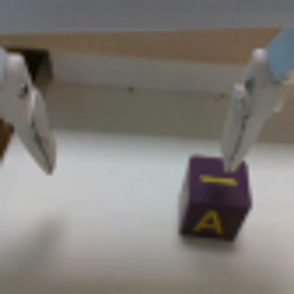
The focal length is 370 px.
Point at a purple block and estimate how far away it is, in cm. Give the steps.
Pixel: (215, 201)
Endpoints: (211, 234), (221, 161)
Apparent size = sqrt((221 - 211)^2 + (234 - 161)^2) = 74 px
Physical size ≈ 4.2 cm
Depth = focal length * physical size / apparent size = 370 * 4.2 / 74 = 21.0 cm
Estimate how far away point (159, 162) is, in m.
0.26
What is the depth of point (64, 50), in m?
0.24
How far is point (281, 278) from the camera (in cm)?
21.0
